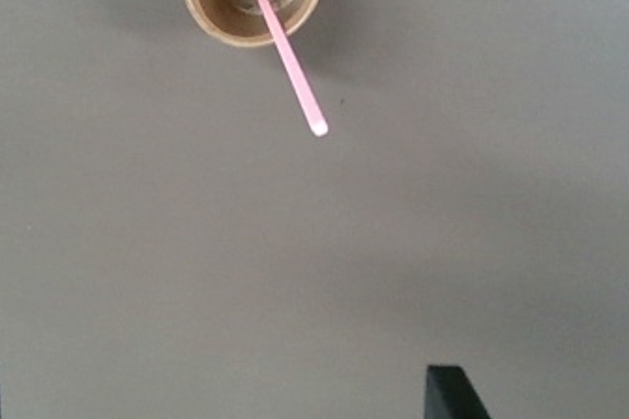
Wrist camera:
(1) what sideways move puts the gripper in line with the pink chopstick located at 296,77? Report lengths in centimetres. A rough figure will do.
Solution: right: 3
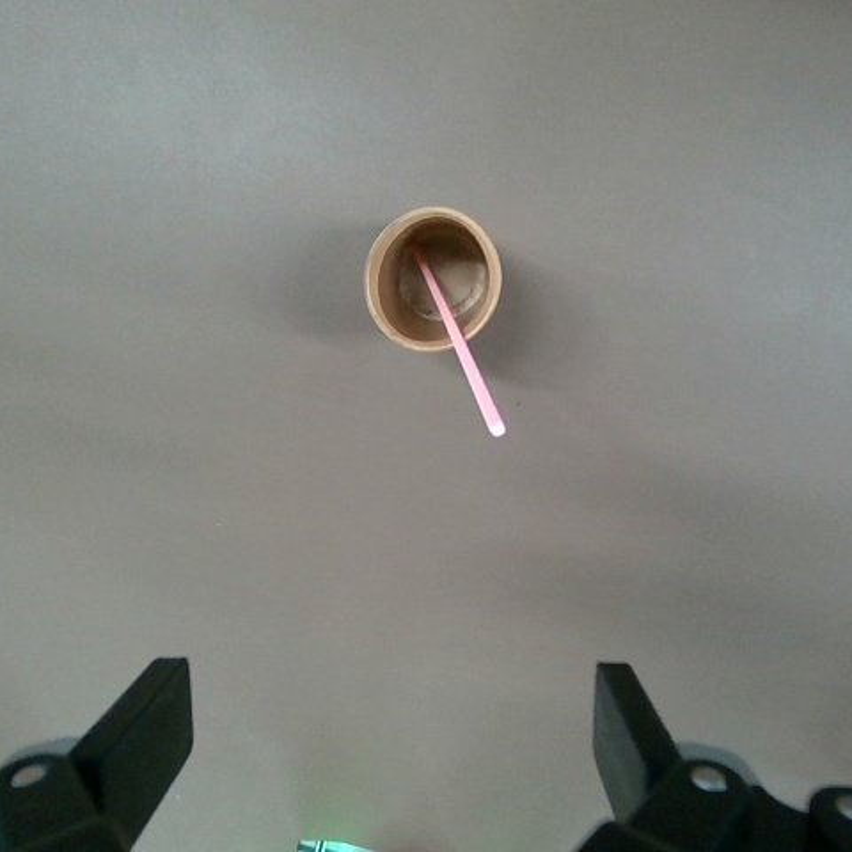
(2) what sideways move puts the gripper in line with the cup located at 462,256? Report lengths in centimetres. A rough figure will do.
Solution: right: 3
